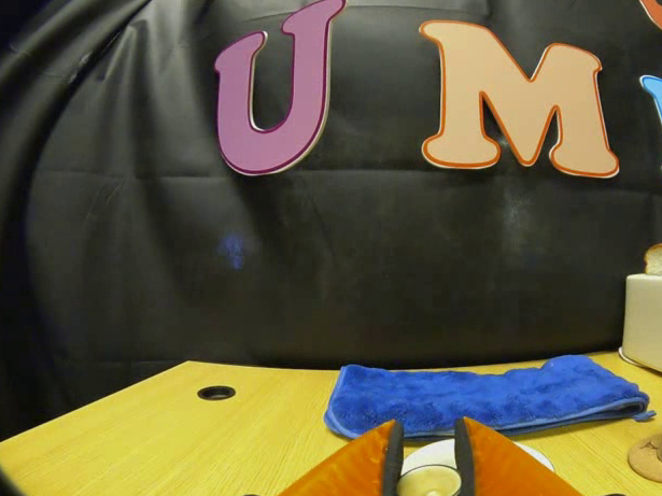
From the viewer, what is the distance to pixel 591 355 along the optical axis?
1.338 ft

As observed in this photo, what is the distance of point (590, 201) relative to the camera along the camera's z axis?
1.336ft

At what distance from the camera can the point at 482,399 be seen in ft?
0.865

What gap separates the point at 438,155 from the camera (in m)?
0.447

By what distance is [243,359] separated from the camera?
53.3 cm

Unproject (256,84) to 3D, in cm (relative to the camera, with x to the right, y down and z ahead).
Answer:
(-13.8, -29.5, 49.5)

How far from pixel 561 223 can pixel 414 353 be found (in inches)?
12.41

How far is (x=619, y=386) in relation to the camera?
0.725 ft

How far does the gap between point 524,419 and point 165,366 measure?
0.570 meters

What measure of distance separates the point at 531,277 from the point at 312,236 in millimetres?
326

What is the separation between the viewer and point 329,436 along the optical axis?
0.283 meters

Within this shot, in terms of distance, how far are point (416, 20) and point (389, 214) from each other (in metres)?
0.399

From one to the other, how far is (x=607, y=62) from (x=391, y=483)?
762 mm

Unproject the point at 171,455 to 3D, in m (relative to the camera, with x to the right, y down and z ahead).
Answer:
(-0.160, 0.194, 0.230)

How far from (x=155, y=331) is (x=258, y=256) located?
253 mm

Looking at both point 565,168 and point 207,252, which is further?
point 207,252

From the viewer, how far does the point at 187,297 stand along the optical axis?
53.9 cm

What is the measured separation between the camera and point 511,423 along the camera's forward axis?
0.739 feet

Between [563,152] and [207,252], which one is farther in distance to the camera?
[207,252]

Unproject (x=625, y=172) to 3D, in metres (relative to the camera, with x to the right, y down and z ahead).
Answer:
(0.462, -0.157, 0.394)

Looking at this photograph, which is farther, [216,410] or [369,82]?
[369,82]
